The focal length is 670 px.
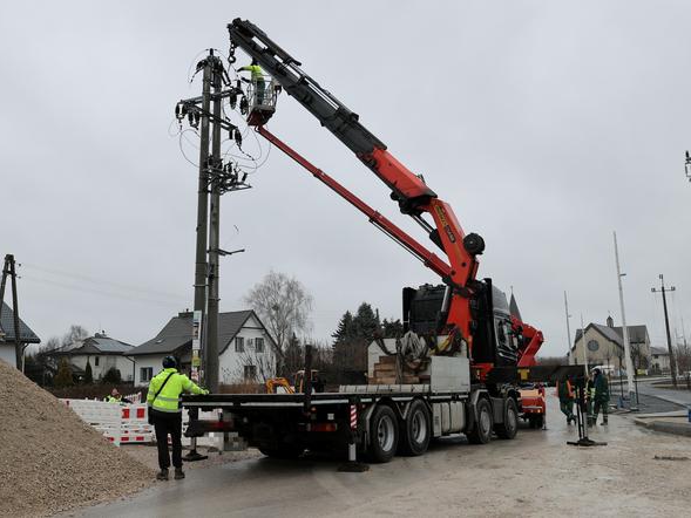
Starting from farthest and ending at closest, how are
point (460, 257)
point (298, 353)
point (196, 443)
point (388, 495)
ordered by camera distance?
1. point (298, 353)
2. point (460, 257)
3. point (196, 443)
4. point (388, 495)

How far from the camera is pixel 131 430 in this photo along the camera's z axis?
1461cm

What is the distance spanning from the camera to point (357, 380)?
1643cm

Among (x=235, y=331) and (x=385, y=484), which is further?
(x=235, y=331)

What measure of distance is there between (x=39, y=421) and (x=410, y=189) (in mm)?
9905

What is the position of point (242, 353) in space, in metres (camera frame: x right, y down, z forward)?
(-7.27, 6.65, 47.04)

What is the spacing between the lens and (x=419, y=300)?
16.9 m

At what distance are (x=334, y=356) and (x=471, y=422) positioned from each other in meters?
32.1

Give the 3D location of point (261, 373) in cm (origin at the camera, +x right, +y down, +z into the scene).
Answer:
(-553, 749, 4376)

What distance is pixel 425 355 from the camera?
45.0ft

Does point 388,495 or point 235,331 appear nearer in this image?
point 388,495

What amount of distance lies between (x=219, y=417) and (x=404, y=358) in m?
4.37

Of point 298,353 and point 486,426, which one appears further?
point 298,353

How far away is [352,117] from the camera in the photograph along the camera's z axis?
1657 centimetres

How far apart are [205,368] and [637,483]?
841 centimetres

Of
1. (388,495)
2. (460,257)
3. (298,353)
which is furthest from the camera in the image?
(298,353)

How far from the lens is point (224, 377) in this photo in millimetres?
43992

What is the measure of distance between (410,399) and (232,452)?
3.43 meters

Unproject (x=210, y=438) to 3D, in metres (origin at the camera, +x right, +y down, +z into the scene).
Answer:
(-2.97, 3.97, 14.70)

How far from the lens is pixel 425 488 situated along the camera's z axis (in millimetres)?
8979

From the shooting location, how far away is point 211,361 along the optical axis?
45.4 ft

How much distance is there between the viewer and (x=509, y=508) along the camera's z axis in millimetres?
7664

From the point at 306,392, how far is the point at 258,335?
4060 cm
